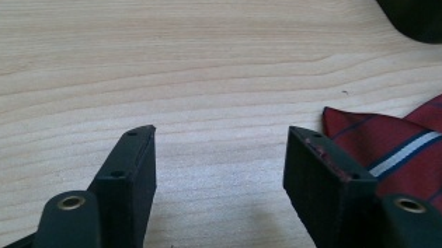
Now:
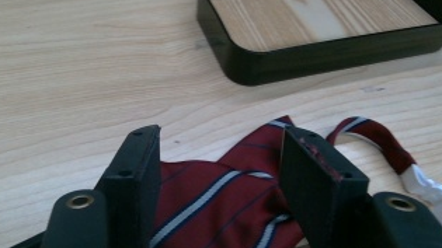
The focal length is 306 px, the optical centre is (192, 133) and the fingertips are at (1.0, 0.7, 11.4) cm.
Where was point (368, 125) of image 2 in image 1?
out of view
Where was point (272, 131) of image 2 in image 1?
out of view
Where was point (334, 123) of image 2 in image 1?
out of view
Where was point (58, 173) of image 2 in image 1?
[209, 104]
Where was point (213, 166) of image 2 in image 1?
[401, 123]
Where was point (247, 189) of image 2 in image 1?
out of view
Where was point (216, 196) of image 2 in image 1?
[416, 156]
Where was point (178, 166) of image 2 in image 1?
[358, 117]
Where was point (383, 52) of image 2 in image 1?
out of view
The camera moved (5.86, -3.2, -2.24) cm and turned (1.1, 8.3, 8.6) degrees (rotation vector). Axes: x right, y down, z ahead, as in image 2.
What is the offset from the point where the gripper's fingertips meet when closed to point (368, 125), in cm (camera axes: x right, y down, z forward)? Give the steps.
Match in image 1: out of view, so can't triangulate
Estimated depth ~ 18.5 cm
Right of the camera = (x - centre x) * depth / focal length = (368 - 192) * 18.5 / 306 = 10.6 cm
Down from the camera = (y - centre y) * depth / focal length = (125 - 133) * 18.5 / 306 = -0.5 cm
Offset = (right, down, depth) - fingertips = (10.6, -0.5, 18.5) - (1.0, 0.7, 11.4) = (9.6, -1.2, 7.1) cm
Between the fingers? no
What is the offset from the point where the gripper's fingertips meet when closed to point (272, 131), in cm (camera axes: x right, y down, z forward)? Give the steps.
Match in image 1: out of view, so can't triangulate
Estimated depth ~ 18.0 cm
Right of the camera = (x - centre x) * depth / focal length = (272 - 192) * 18.0 / 306 = 4.7 cm
Down from the camera = (y - centre y) * depth / focal length = (131 - 133) * 18.0 / 306 = -0.1 cm
Offset = (right, down, depth) - fingertips = (4.7, -0.1, 18.0) - (1.0, 0.7, 11.4) = (3.7, -0.8, 6.6) cm
Between the fingers? no
